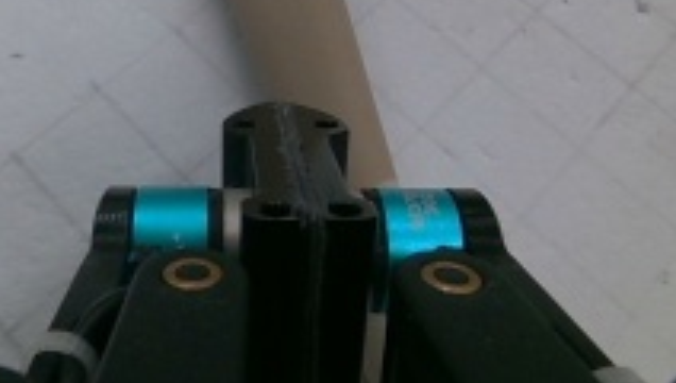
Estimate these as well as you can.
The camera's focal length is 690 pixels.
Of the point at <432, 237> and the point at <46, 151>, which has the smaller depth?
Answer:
The point at <432, 237>
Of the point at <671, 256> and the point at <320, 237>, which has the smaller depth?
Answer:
The point at <320, 237>
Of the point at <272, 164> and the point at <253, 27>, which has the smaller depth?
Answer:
The point at <272, 164>
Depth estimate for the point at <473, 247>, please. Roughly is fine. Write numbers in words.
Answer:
Three inches
